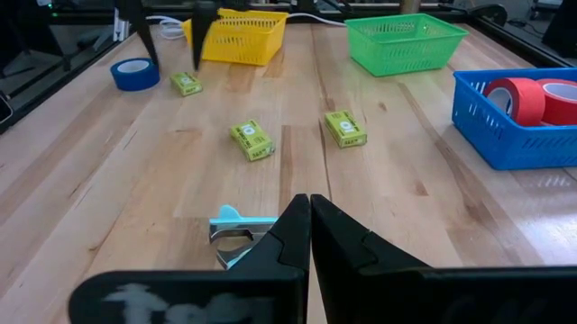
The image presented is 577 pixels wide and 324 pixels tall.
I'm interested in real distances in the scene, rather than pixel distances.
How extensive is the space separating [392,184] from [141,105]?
0.32 meters

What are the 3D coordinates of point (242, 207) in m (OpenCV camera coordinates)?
(-0.037, 0.039, 0.248)

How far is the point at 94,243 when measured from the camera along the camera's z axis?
0.22 m

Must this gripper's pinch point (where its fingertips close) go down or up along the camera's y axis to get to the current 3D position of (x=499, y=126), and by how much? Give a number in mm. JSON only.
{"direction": "up", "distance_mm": 49}

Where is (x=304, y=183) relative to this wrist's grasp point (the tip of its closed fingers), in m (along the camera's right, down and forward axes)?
(0.006, 0.001, 0.161)

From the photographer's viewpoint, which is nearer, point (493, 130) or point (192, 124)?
point (493, 130)

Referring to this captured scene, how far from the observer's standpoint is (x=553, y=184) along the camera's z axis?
0.871 ft

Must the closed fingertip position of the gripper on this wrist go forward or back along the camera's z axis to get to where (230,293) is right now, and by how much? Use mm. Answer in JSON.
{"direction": "back", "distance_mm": 75}

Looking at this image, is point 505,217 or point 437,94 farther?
point 437,94

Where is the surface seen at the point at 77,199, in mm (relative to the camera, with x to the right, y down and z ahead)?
(-183, 33, 255)

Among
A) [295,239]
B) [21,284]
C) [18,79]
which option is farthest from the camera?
[18,79]

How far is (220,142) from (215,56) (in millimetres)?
229

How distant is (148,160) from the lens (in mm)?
295

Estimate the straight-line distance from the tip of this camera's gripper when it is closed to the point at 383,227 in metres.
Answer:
0.14

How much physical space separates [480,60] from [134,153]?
1.771 feet

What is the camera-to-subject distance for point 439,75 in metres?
0.45

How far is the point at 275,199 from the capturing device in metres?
0.25

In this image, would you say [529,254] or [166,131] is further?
[166,131]

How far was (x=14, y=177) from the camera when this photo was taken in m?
0.28

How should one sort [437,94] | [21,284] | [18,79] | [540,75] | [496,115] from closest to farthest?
[21,284] < [496,115] < [540,75] < [437,94] < [18,79]

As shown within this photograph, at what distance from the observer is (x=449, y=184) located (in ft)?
0.88

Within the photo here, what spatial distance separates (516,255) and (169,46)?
1.922ft

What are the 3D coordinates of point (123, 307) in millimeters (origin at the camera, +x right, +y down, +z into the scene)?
(-19, 17, 34)

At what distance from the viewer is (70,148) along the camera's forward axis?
311 millimetres

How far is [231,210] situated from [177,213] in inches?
2.37

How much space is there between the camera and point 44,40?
2660mm

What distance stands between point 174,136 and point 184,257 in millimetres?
160
